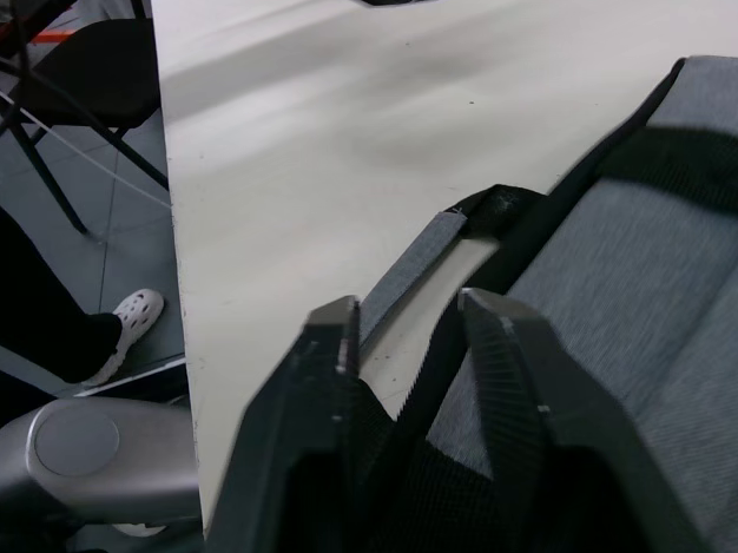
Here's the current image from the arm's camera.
Range to the spot at pixel 495,171 in cm?
roughly 23.2 centimeters
What's the additional depth of the spot at pixel 267,216 compared with the spot at pixel 481,235 in cm?
roughly 3.2 centimeters
camera to the spot at pixel 676,113 longer than camera to the spot at pixel 410,155? Answer yes or no.
no
